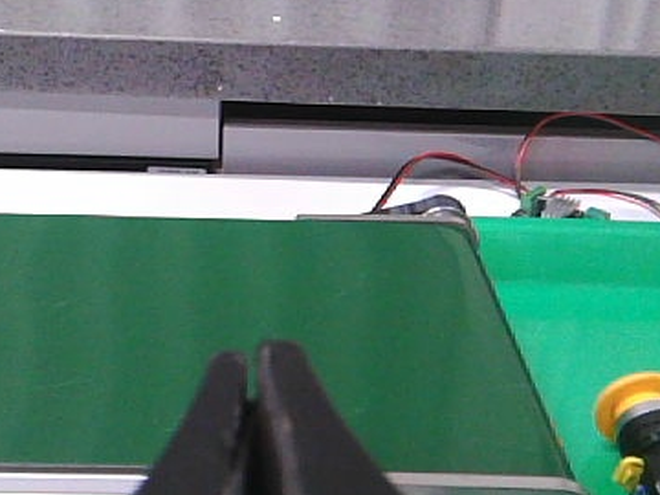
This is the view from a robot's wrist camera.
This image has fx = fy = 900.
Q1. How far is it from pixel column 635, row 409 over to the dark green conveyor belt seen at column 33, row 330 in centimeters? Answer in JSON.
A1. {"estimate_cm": 22.9}

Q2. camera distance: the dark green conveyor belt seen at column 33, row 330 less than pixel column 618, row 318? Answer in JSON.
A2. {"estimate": true}

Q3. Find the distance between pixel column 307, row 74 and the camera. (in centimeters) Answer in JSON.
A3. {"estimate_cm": 53.7}

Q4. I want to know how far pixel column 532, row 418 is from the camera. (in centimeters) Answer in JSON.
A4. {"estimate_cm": 30.0}

